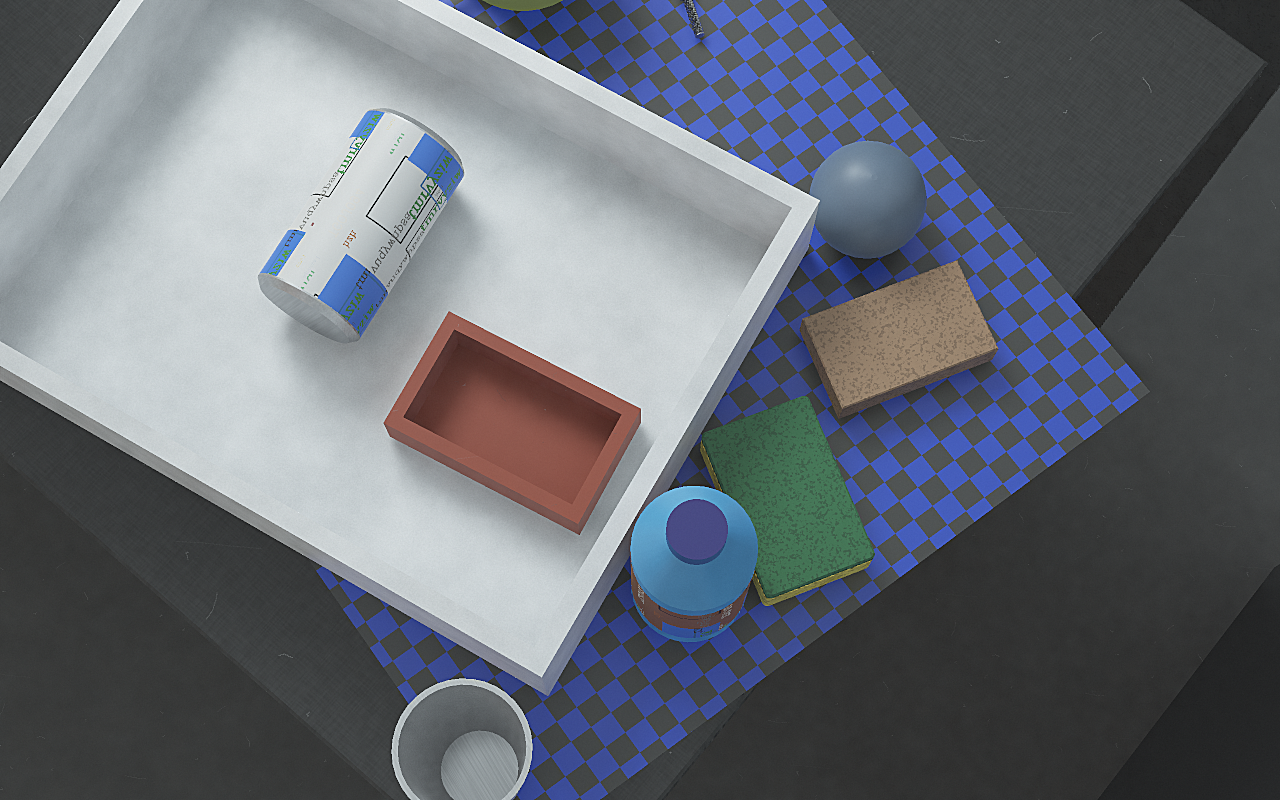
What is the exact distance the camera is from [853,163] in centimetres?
107.1

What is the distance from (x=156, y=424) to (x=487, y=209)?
22.6cm

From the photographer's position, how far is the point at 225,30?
45.61 inches

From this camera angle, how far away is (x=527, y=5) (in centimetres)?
115.9

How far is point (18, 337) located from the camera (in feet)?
3.62

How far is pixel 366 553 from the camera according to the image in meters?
1.00

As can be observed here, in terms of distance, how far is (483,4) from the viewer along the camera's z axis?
1.17m

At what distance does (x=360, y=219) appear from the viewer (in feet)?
3.46

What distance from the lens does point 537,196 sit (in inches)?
44.46

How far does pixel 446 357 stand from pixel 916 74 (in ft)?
1.09

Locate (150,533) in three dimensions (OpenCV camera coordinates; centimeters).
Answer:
(-27.4, 7.5, 107.6)

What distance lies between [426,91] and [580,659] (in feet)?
1.16

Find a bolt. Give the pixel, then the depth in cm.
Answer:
(693, 18), 115.7 cm

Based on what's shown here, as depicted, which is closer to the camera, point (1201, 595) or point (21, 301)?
point (21, 301)

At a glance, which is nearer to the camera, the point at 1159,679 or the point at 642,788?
the point at 642,788

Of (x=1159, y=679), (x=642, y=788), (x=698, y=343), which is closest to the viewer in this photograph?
(x=642, y=788)

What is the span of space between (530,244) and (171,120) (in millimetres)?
228

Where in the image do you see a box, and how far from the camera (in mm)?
[898,339], 1085 mm

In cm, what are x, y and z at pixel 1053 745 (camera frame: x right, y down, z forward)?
(37.7, 31.5, 175.3)
